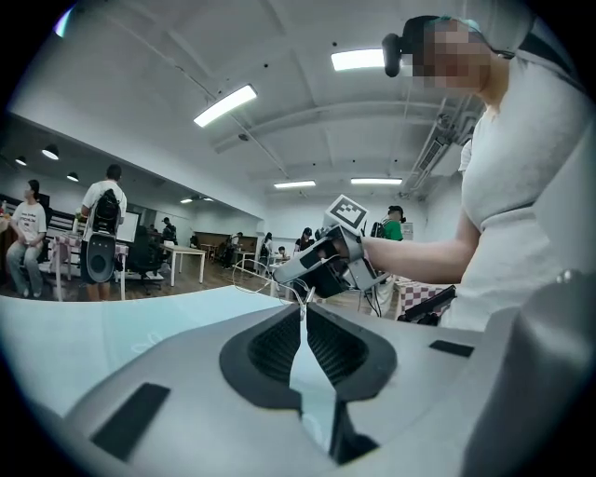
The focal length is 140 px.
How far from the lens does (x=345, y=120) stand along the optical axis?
2.102 metres

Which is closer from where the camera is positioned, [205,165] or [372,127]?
[372,127]

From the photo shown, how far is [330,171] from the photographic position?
3.892 meters

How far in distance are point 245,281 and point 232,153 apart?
11.335 ft

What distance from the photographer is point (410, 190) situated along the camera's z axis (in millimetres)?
3662

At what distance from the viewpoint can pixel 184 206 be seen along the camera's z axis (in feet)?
15.518

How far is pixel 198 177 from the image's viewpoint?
110.15 inches

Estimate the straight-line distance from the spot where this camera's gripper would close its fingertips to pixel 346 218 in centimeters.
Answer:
15.0

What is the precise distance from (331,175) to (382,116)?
2.285m

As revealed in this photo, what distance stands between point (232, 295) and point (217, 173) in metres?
3.743

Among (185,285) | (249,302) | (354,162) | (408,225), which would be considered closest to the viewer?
(249,302)

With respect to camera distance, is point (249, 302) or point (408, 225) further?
point (408, 225)

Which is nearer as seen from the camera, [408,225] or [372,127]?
[372,127]

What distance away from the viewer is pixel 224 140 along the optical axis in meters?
2.744

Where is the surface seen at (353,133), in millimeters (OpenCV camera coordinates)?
(1115, -2153, 2491)

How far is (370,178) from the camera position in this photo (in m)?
3.092

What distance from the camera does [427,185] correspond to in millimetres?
3245

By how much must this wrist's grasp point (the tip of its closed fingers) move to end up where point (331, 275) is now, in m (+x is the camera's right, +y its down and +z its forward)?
(0.045, 0.016, 0.127)

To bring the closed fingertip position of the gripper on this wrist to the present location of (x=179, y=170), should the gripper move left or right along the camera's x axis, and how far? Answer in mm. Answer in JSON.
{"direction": "left", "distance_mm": 2618}

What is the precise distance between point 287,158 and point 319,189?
5.683 feet

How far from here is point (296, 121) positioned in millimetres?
2360

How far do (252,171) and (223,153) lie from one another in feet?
3.661

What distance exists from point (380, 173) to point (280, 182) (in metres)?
3.104

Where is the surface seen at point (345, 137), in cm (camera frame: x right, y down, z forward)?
(96.9, -214.2, 263.3)

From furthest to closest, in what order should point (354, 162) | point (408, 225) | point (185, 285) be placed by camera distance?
point (408, 225) > point (354, 162) > point (185, 285)

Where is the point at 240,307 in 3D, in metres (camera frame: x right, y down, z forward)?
(-0.261, 0.316, 0.548)

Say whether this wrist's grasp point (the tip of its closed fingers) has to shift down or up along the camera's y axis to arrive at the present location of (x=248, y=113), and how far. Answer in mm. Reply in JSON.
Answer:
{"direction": "up", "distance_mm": 2524}
